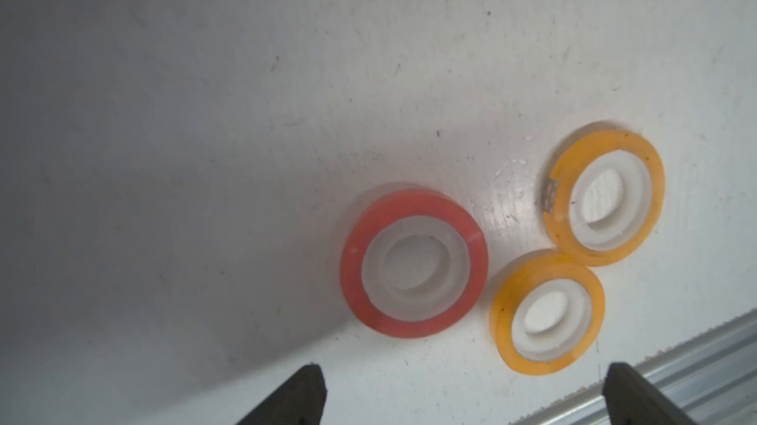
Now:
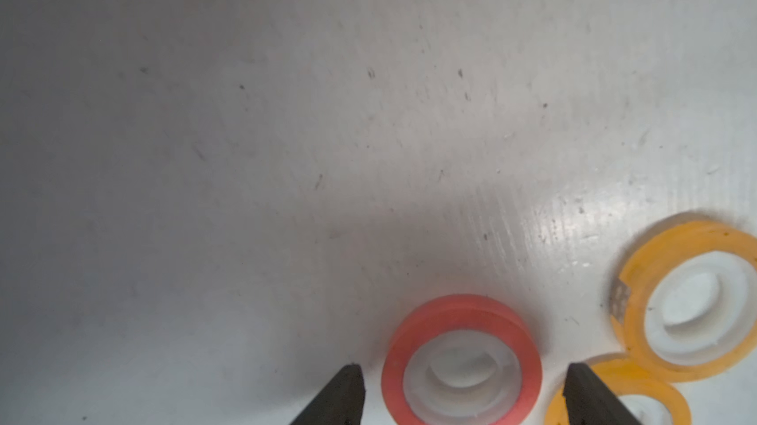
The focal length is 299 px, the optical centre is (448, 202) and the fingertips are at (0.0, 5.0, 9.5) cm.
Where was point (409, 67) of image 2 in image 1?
out of view
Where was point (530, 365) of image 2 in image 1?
[477, 250]
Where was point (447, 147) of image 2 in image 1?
[403, 42]
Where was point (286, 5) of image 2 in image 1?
out of view
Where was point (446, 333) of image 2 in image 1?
[402, 219]
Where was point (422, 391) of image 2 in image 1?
[380, 282]
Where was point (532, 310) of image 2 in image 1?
[479, 204]
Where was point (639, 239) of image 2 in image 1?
[564, 143]
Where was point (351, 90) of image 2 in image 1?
out of view
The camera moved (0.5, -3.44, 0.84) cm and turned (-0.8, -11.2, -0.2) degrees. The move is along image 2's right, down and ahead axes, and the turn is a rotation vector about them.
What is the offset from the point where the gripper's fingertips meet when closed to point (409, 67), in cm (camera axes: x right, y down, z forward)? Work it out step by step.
In image 1: out of view, so can't triangulate
Depth by eye: about 8.1 cm
Right of the camera: about -1.1 cm
Down from the camera: about -3.5 cm
Offset = (right, down, depth) - fingertips = (-1.1, -3.5, 8.1) - (0.0, 5.0, 9.5) = (-1.1, -8.5, -1.4) cm
Is that point where the fingertips would close? no
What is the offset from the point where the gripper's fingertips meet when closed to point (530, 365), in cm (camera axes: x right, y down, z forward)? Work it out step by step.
In image 1: (477, 250)
Lens distortion: small
With the camera's turn undone = (477, 250) rotated by (0.8, 11.2, 0.2) degrees = (538, 248)
Disparity in y = 248 - 365 = -117 px
Pixels from centre = 248 - 202 = 46 px
Depth = (focal length * move down - pixels from centre * move ahead) / disparity = (299 * (-3.44) - 46 * 0.84) / (-117) = (-1028.56 - 38.64) / (-117) = -1067.2 / (-117) = 9.1 cm
Right of the camera: about 2.5 cm
Down from the camera: about 4.7 cm
Offset = (right, down, depth) - fingertips = (2.5, 4.7, 9.1) - (0.0, 5.0, 9.5) = (2.5, -0.3, -0.4) cm
Is that point where the fingertips would close? maybe
